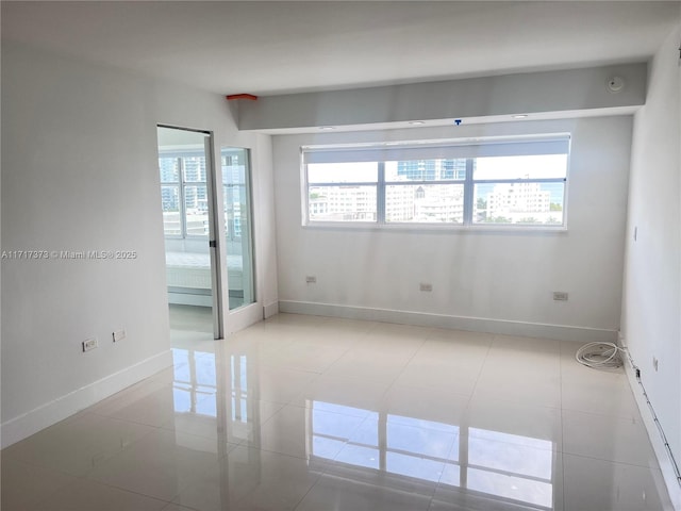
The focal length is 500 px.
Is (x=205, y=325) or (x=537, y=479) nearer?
(x=537, y=479)

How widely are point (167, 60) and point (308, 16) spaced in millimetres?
1355

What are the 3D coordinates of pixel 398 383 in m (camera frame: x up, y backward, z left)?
(-1.00, -3.93, -0.45)

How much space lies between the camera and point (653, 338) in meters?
3.16

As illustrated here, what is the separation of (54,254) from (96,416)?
1128 mm

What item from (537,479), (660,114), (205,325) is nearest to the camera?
(537,479)

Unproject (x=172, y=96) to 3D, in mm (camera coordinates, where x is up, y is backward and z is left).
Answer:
(1346, -4258, 1418)

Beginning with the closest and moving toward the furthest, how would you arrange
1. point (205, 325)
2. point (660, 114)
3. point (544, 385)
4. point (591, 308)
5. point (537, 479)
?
point (537, 479) < point (660, 114) < point (544, 385) < point (591, 308) < point (205, 325)

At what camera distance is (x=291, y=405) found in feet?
11.7

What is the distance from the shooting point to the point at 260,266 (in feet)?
18.9

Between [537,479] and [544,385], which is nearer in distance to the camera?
[537,479]

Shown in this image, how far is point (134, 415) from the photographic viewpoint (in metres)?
3.44

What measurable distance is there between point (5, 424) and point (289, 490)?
1797mm

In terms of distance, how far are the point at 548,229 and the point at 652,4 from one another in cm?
264

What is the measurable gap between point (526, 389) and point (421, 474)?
1.48m

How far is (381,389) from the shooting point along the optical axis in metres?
3.84

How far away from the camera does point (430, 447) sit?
2.98 m

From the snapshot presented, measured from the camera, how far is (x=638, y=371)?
3617mm

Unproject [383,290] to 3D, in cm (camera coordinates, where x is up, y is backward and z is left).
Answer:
(-39, -569, -49)

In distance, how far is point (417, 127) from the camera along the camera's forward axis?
16.8ft

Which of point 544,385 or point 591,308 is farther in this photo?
point 591,308

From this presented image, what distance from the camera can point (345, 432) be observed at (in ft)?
10.4

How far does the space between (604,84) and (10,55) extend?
4.08 meters
